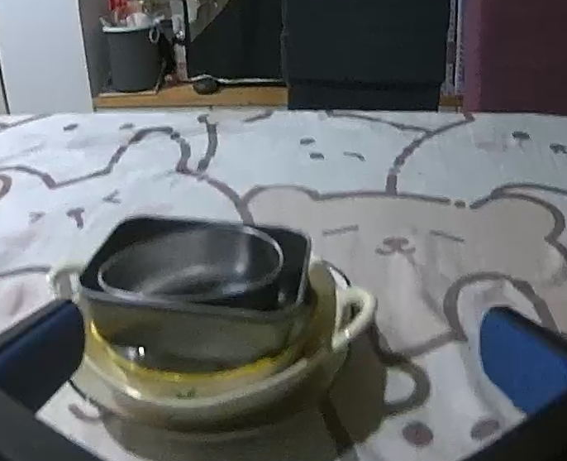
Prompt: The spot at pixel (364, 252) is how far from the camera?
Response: approximately 55 centimetres

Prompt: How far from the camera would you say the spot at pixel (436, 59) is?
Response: approximately 134 centimetres

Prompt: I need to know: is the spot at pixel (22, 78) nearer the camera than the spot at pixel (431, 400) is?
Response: nope

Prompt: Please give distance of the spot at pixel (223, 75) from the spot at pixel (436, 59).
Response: approximately 127 centimetres

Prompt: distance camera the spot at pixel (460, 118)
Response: approximately 80 centimetres

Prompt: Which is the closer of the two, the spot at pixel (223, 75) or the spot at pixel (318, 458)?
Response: the spot at pixel (318, 458)

